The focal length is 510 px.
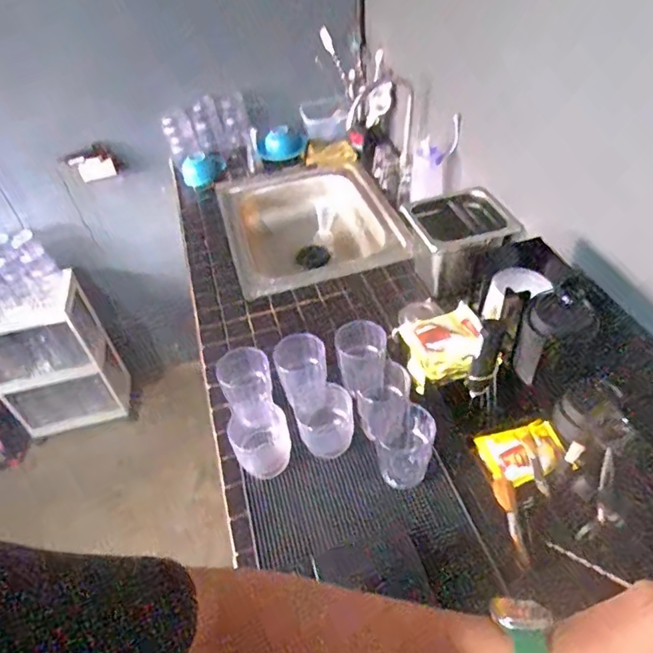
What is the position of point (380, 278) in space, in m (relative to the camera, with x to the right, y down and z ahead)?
(0.115, -0.102, 1.093)

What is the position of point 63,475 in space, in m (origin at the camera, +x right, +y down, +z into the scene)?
(-1.062, 0.599, 2.059)

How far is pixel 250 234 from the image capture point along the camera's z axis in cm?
145.8

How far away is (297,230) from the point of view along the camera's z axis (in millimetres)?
1522

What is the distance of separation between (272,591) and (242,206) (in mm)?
1208

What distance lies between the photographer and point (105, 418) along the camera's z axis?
202.5 centimetres

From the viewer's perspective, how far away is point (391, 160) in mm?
1345

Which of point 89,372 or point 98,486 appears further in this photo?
point 98,486

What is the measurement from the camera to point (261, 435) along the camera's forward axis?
2.566 feet

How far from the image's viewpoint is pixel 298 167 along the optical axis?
58.74 inches

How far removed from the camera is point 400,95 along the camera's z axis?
1.334 m

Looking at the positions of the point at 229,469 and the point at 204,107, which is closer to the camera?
the point at 229,469

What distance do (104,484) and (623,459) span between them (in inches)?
78.86

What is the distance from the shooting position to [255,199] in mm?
1460

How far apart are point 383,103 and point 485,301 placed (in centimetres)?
82.0

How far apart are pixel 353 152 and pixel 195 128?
46.4 cm

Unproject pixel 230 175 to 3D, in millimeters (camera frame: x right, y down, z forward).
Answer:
(-307, -482, 1626)

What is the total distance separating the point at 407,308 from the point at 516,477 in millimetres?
405

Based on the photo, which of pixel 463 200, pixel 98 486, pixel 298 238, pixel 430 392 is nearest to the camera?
pixel 430 392

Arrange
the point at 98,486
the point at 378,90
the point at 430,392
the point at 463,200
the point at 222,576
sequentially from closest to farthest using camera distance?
the point at 222,576 → the point at 430,392 → the point at 463,200 → the point at 378,90 → the point at 98,486

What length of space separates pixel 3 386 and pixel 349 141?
1.448 meters

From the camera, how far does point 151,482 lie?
84.87 inches

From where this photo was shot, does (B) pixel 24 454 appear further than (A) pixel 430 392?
Yes
